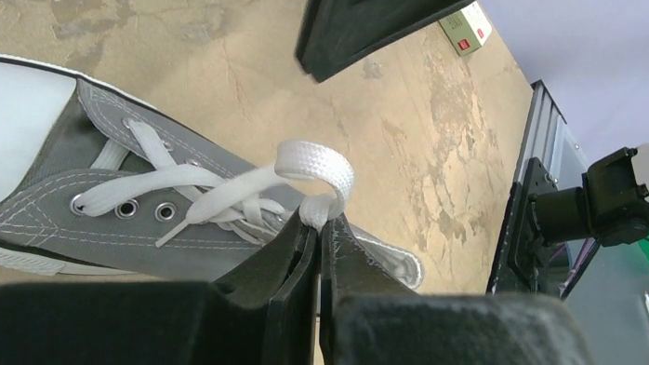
Sighting down the gripper, is the shoe at pixel column 91, row 190 within 1.6 inches of that line? Write 1 for yes and 0 for no. 0
left or right to line up w/ the small box at pixel column 466, row 27? Right.
What's the along-axis gap between the gripper tips and the shoe at pixel column 91, row 190, in inches? Approximately 0.4 inches.
how much further forward from the jaw tips to the small box at pixel column 466, row 27
Give it in inches. Approximately 14.7 inches.
